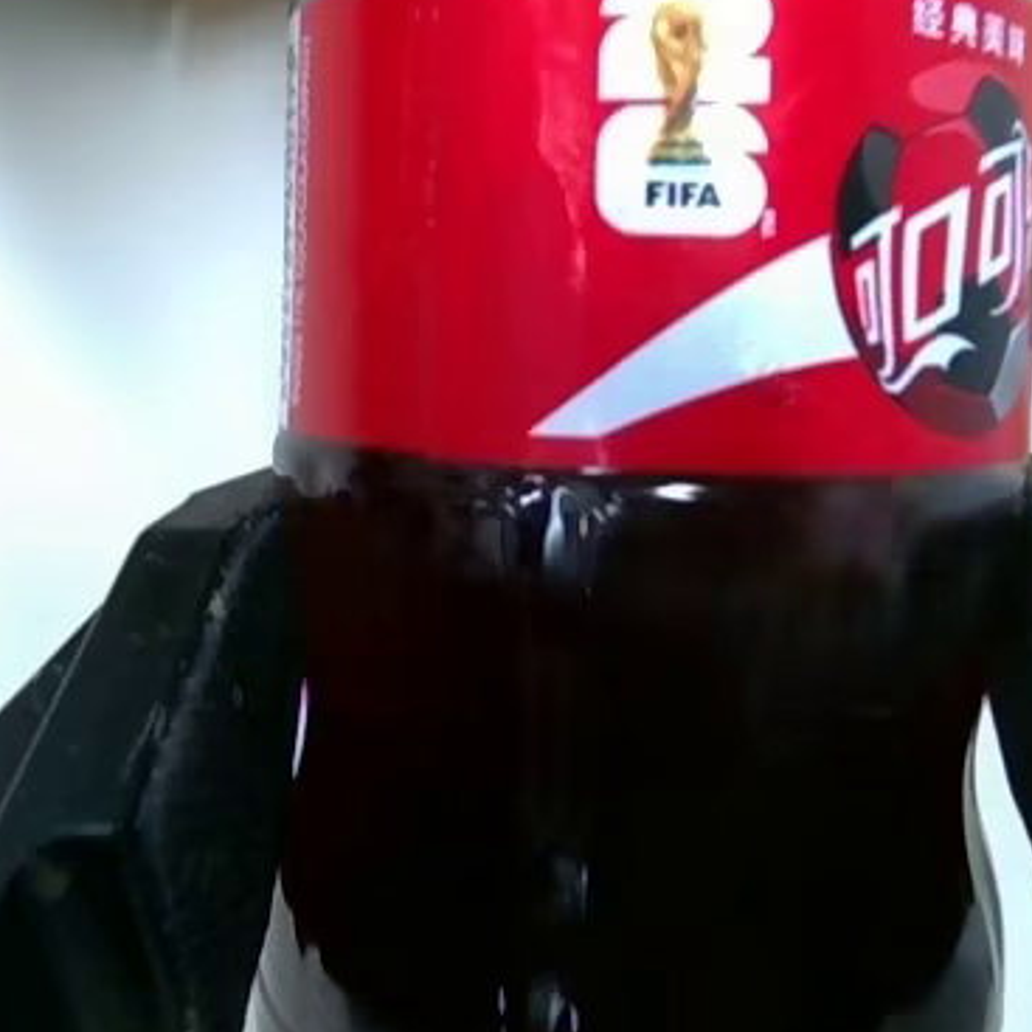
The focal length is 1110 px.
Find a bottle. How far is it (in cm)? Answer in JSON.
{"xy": [665, 116], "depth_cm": 6.8}
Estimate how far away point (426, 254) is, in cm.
7.2
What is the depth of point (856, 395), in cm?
7.0
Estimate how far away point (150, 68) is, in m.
0.237
